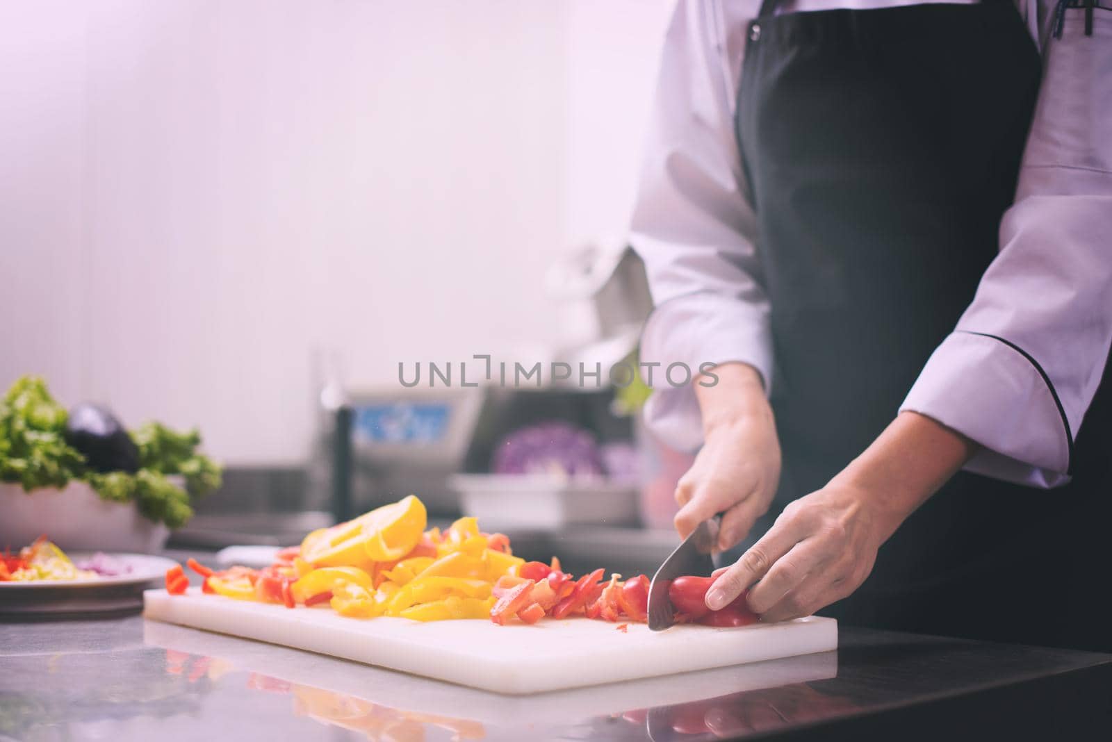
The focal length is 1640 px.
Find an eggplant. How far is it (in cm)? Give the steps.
Location: (101, 439)
Opposite edges: (70, 410), (136, 471)
Apparent size = sqrt((136 - 70)^2 + (471 - 410)^2) = 90 px
Real size ≈ 8.2 cm
Distance from the camera = focal length * real size / apparent size = 1640 * 8.2 / 90 = 149.4 cm
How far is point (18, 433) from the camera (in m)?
1.465
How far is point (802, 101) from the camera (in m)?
1.366
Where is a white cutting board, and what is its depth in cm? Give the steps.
Location: (494, 643)
Opposite edges: (144, 610), (828, 649)
Apparent size = sqrt((828 - 144)^2 + (649 - 610)^2) = 685 px
Real size ≈ 42.9 cm
Distance from the camera = focal length * real size / apparent size = 1640 * 42.9 / 685 = 102.7 cm
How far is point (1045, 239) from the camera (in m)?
1.200
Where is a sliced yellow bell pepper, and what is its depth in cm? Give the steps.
Location: (368, 537)
Opposite edges: (301, 556), (425, 517)
Apparent size = sqrt((425 - 301)^2 + (556 - 517)^2) = 130 px
Real size ≈ 9.1 cm
Distance from the camera = focal length * real size / apparent size = 1640 * 9.1 / 130 = 114.8 cm
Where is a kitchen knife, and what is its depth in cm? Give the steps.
Location: (678, 567)
Opposite edges: (648, 627), (716, 515)
Apparent size = sqrt((716 - 648)^2 + (627 - 515)^2) = 131 px
Real size ≈ 8.9 cm
Distance from the camera = focal length * real size / apparent size = 1640 * 8.9 / 131 = 111.4 cm
